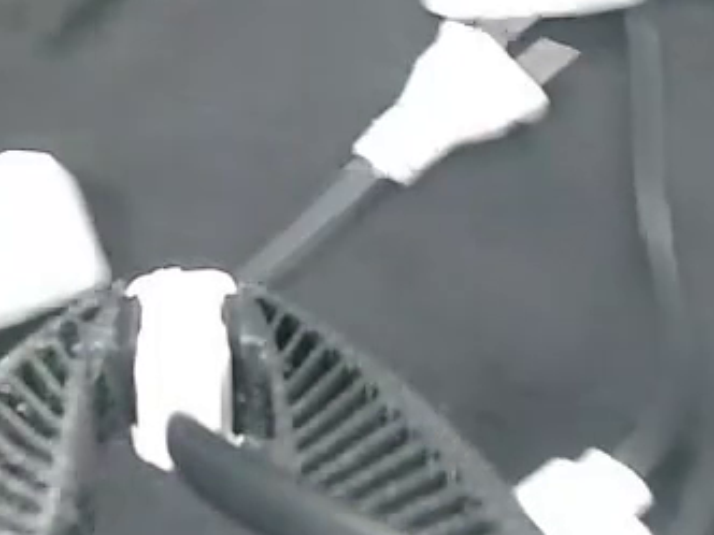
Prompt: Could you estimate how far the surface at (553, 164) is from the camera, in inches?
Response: Roughly 9.3 in.

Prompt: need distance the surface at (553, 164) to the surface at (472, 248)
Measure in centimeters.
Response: Roughly 2.9 cm.

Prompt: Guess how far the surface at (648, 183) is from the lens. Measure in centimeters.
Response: Roughly 23.7 cm.

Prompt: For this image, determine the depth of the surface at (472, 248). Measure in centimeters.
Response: Roughly 22.9 cm.

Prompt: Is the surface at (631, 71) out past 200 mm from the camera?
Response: Yep.

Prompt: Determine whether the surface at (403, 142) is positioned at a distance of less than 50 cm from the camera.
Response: Yep.

